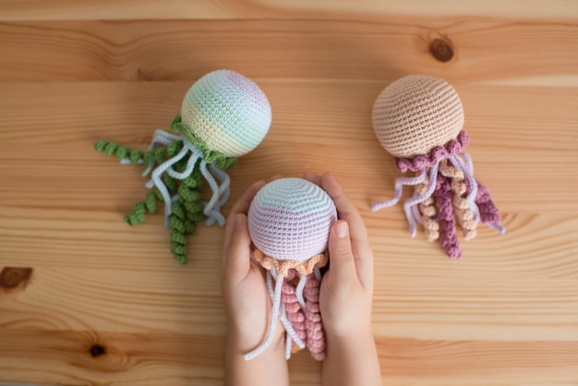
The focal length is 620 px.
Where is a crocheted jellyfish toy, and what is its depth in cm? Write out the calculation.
Location: (198, 153)
Edges: (138, 223), (246, 79)
Span in pixels = sqrt((246 - 138)^2 + (223 - 79)^2) = 180 px
Physical span: about 15.0 cm
Depth = focal length * physical span / span in pixels = 620 * 15.0 / 180 = 51.7 cm
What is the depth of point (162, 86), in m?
0.573
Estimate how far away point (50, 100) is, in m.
0.576
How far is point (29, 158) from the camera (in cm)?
56.4
